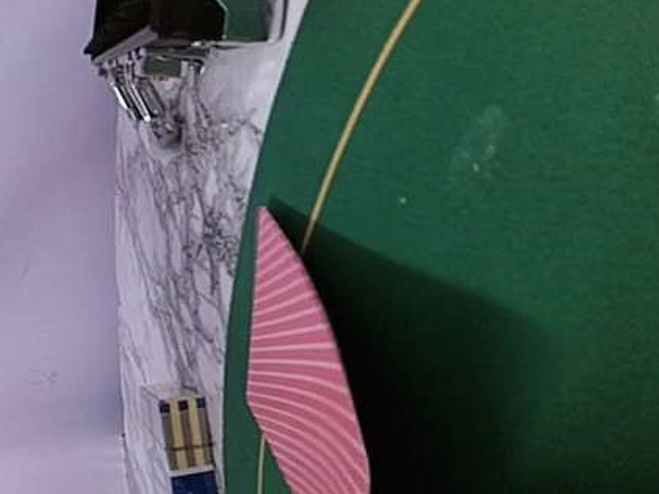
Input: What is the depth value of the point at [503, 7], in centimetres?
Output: 6 cm
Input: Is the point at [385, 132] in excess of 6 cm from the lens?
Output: yes
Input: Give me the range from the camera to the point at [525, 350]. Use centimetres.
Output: 6 cm
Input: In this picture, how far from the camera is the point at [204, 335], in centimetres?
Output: 21 cm
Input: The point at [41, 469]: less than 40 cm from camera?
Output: no
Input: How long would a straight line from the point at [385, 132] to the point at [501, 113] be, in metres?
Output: 0.03 m
